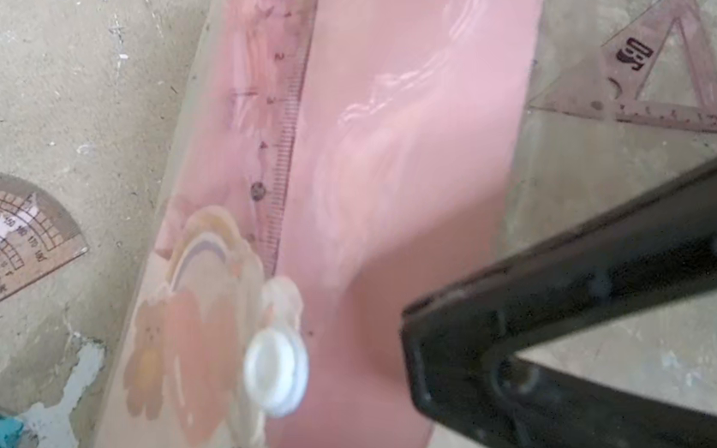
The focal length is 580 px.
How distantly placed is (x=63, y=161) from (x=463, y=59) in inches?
6.37

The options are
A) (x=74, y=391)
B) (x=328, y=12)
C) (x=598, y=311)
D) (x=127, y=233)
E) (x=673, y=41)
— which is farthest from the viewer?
(x=673, y=41)

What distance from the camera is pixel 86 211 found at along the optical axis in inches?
7.65

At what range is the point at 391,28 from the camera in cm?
11.0

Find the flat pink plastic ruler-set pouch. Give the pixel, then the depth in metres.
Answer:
[404, 126], 0.104 metres

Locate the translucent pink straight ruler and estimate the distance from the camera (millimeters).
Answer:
(277, 88), 118 millimeters

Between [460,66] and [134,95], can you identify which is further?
[134,95]

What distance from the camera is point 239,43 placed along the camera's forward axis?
0.128m

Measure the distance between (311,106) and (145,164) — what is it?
11.7 cm

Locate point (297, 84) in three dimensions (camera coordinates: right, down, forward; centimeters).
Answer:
(-1.3, -2.7, 11.6)

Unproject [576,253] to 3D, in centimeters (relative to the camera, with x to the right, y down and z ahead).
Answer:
(2.9, 0.3, 8.7)

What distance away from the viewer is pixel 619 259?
83mm

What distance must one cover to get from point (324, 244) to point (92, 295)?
0.115 metres

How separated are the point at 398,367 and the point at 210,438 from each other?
0.035 metres

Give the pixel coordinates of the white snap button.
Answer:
(277, 373)

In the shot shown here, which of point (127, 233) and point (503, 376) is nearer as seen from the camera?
point (503, 376)

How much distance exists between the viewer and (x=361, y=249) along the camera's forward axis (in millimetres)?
105

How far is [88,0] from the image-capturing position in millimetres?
232

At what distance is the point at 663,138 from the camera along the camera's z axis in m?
0.250

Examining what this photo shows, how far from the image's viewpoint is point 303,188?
109mm
